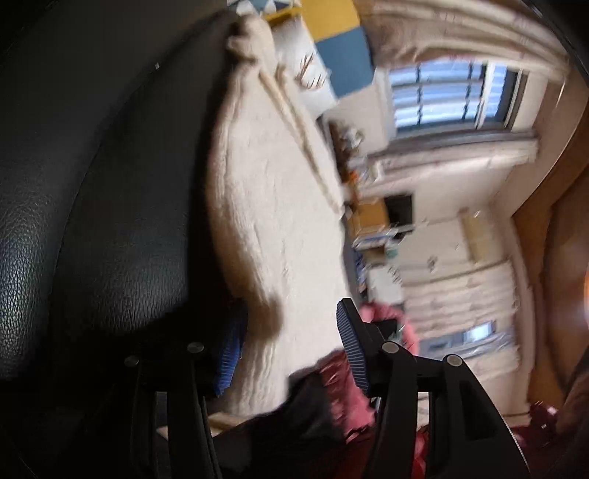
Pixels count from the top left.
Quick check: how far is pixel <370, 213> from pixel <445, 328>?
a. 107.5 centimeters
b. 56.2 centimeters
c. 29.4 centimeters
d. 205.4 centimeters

d

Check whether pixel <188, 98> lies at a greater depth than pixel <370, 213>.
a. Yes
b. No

b

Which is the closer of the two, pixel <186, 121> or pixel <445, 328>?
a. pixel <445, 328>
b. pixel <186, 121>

b

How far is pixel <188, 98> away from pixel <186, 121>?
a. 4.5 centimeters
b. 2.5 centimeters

b

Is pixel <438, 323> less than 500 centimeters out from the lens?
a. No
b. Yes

b

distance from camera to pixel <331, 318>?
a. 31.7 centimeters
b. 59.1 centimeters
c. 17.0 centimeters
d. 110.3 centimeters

a

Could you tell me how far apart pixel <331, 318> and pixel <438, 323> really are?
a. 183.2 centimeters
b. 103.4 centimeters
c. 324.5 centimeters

c

